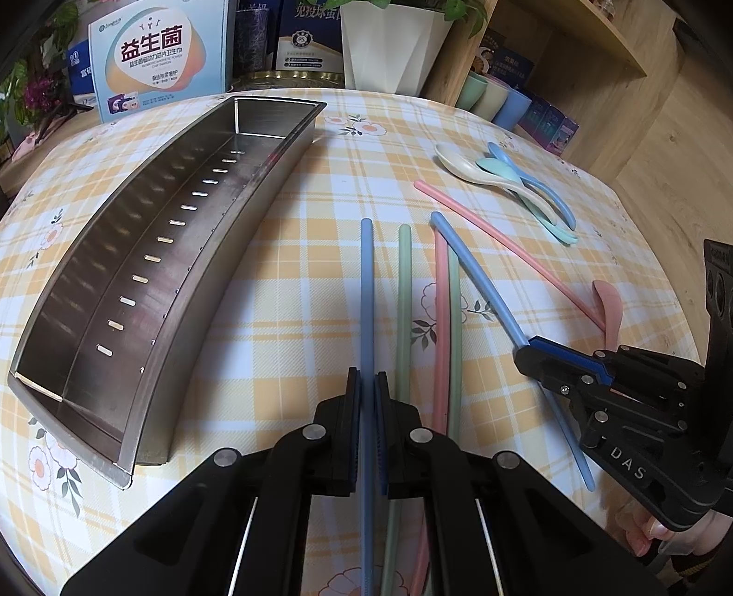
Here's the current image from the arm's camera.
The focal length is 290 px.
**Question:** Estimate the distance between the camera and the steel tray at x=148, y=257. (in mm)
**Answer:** 141 mm

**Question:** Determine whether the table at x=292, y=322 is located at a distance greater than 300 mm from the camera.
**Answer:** no

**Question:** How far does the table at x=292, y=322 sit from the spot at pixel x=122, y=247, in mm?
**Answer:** 124 mm

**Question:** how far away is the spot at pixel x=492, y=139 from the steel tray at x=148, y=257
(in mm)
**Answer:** 457 mm

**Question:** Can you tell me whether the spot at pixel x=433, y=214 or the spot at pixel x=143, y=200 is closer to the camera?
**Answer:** the spot at pixel x=143, y=200

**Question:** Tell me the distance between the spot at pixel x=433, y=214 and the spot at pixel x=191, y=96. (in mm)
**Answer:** 470 mm

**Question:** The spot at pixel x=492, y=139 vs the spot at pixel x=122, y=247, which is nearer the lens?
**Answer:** the spot at pixel x=122, y=247

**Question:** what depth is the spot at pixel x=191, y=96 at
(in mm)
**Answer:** 329 mm

